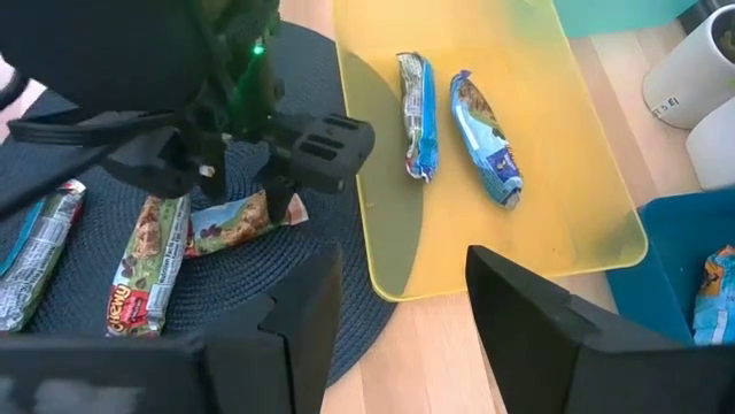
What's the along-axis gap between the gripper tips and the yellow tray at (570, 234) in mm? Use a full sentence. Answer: Ignoring sideways offset, the yellow tray at (570, 234) is ahead of the fingertips along the gripper's pointing direction by 185 mm.
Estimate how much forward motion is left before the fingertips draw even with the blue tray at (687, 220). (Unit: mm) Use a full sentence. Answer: The forward offset of the blue tray at (687, 220) from the gripper's fingertips along the gripper's axis is 182 mm.
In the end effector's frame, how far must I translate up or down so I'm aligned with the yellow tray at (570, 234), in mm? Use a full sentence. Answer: The up/down move of the end effector in its own frame that lines it up with the yellow tray at (570, 234) is 74 mm down.
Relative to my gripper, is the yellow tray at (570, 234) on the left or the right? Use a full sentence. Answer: In the photo, the yellow tray at (570, 234) is found to the right of the gripper.
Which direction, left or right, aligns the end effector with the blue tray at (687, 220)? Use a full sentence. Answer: To reach the blue tray at (687, 220), the hand has to go right.
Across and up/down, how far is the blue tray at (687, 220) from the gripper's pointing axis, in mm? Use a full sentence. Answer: The in-plane displacement from the gripper axis to the blue tray at (687, 220) amounts to 250 mm right and 61 mm down.
